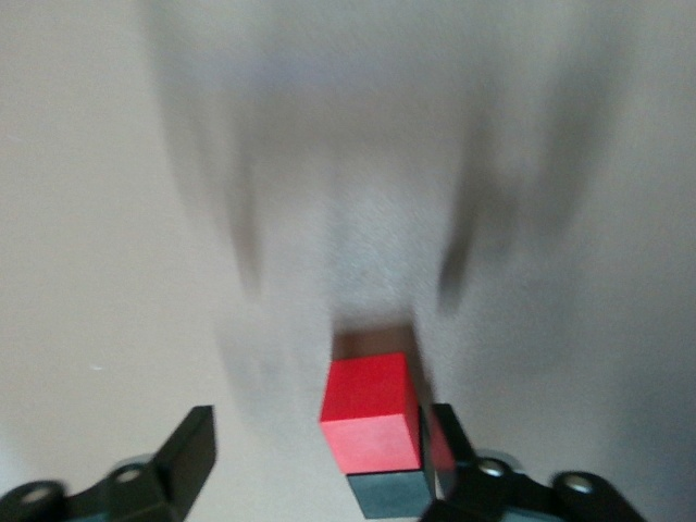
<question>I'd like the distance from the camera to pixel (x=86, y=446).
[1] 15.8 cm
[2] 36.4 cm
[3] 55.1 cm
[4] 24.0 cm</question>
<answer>[4]</answer>
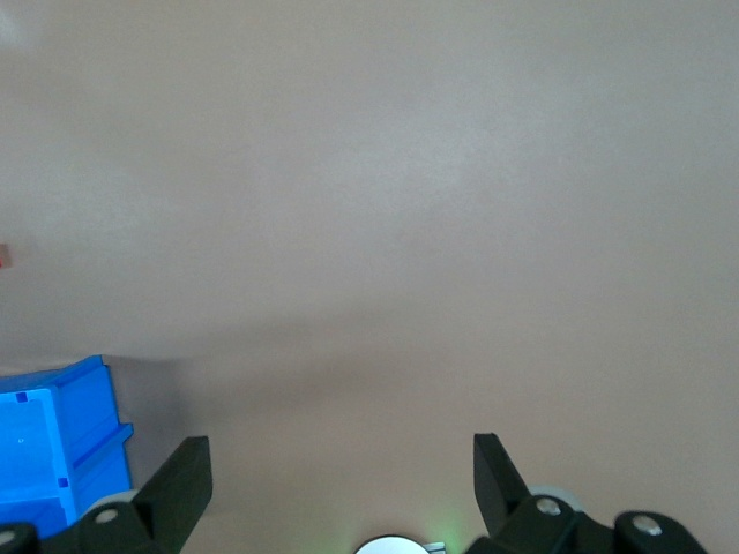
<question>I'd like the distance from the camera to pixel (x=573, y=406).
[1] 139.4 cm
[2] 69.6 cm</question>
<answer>[2]</answer>
